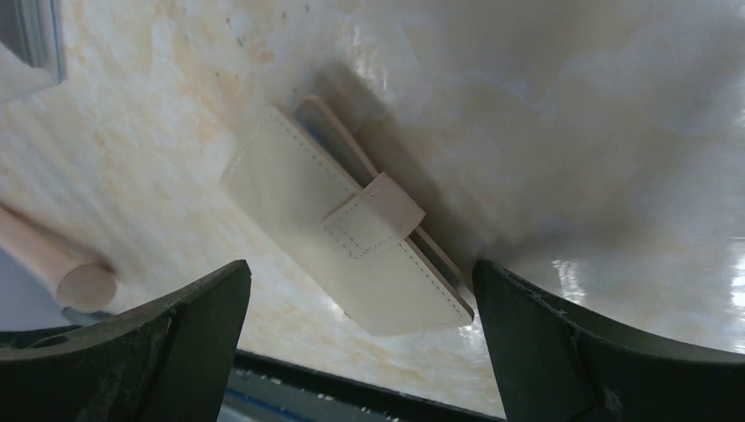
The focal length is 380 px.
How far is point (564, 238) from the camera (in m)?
0.125
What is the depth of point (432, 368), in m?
0.213
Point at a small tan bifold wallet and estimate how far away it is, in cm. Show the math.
Pixel: (329, 207)
Edge pixels: (253, 127), (452, 326)
Span in the image = √((452 − 253)² + (326 − 127)²) = 281 px
Real span ≈ 10.5 cm
Distance from the camera = focal length × real span / span in the image = 380 × 10.5 / 281 = 14.2 cm
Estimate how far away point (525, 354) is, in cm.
10.2
